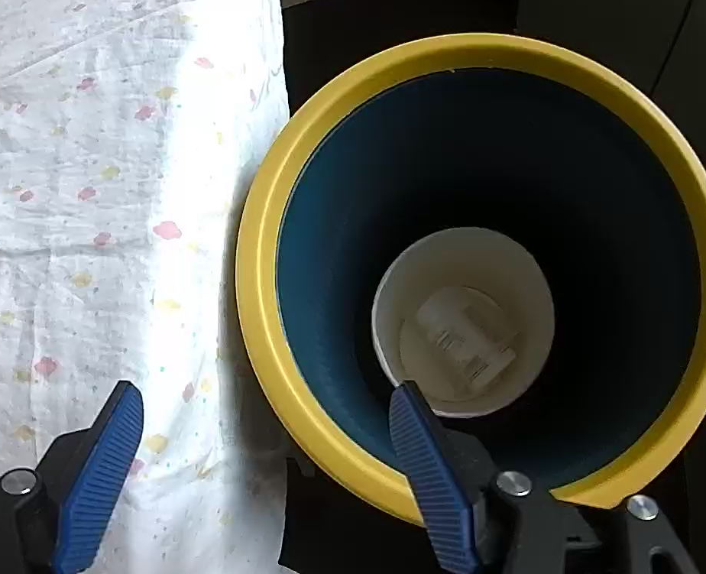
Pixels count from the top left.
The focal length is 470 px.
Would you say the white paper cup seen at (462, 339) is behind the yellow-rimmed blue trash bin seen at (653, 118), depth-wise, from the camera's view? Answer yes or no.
yes
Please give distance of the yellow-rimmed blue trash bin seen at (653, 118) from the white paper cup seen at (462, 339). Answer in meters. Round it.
around 0.21 m
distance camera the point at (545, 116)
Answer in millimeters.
around 228 mm
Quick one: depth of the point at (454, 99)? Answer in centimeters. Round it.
around 23 cm
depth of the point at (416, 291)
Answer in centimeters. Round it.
around 36 cm
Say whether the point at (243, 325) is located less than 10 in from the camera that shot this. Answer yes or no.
yes
